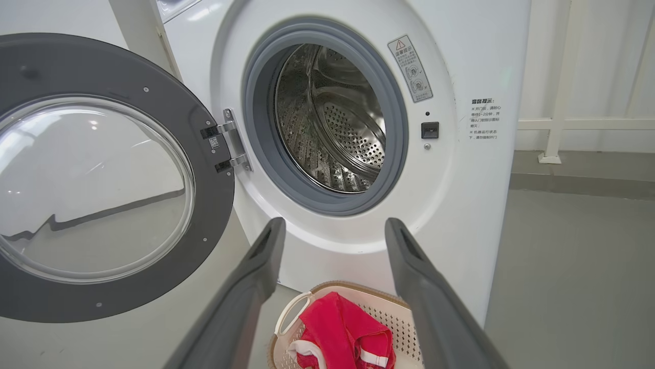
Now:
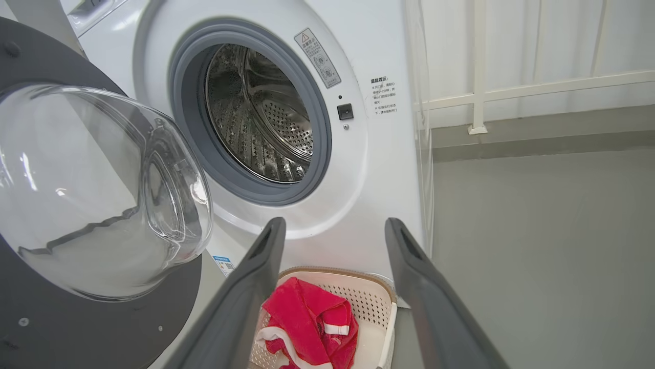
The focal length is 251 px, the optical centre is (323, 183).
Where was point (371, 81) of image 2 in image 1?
[472, 101]
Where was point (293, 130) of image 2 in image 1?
[351, 136]
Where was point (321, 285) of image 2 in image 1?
[361, 305]
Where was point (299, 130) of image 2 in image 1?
[357, 136]
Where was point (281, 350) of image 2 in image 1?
[312, 366]
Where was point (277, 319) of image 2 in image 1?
[312, 333]
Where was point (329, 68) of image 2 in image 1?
[421, 81]
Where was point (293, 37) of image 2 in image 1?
[386, 43]
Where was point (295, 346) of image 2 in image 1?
[327, 367]
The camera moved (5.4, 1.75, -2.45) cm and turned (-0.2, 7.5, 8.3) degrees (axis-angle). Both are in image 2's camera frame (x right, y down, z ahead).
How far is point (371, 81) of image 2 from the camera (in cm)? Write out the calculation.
Same point in image 1: (472, 101)
Lens distortion: small
Corrected for the turn = (472, 101) rotated by (0.2, -7.5, -8.3) degrees = (419, 88)
Parallax in x = 419 - 371 = 48 px
Pixels from centre = 419 - 323 = 96 px
Depth = (focal length × move right - pixels from centre × move ahead) / parallax = (251 × 5.4 - 96 × (-2.45)) / 48 = (1355.4 - (-235.2)) / 48 = 1590.6 / 48 = 33.1 cm
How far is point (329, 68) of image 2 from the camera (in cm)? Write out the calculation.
Same point in image 1: (421, 81)
Lens distortion: small
Corrected for the turn = (421, 81) rotated by (0.2, -7.5, -8.3) degrees = (370, 73)
Parallax in x = 370 - 329 = 41 px
Pixels from centre = 370 - 323 = 47 px
Depth = (focal length × move right - pixels from centre × move ahead) / parallax = (251 × 5.4 - 47 × (-2.45)) / 41 = (1355.4 - (-115.15)) / 41 = 1470.55 / 41 = 35.9 cm
